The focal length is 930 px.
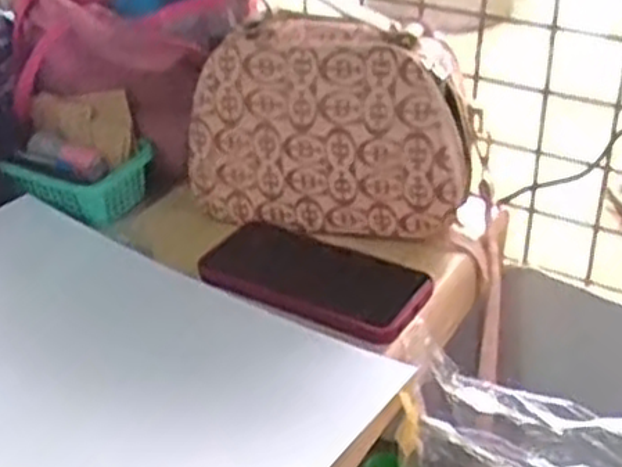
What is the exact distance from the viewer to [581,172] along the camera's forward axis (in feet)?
2.546

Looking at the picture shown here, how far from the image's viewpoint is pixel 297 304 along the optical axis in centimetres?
67.0

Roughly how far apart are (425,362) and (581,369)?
220mm

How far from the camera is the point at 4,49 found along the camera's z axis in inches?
33.25

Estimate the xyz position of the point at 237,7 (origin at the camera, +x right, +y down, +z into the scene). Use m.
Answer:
(-0.063, -0.194, 0.804)

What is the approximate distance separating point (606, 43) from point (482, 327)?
249 mm

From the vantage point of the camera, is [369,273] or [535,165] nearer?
[369,273]

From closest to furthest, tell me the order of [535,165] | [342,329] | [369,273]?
[342,329] → [369,273] → [535,165]

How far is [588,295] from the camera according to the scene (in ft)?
2.740

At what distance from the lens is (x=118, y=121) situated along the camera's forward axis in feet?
2.611

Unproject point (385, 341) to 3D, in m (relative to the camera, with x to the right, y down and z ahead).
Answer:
(0.053, 0.077, 0.662)

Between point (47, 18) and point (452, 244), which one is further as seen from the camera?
point (47, 18)

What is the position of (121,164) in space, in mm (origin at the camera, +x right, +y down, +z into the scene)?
(-165, -60, 808)

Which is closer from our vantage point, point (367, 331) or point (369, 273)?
point (367, 331)

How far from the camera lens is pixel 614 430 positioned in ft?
2.226

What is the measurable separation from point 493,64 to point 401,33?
104mm

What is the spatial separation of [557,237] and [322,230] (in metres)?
0.225

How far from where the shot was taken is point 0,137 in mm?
798

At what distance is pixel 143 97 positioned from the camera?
80.5cm

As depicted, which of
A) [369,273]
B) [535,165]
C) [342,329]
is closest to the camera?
[342,329]

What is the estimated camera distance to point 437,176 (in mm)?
702

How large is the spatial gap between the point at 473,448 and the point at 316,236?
0.210m

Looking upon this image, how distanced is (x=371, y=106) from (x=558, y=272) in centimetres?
27.9
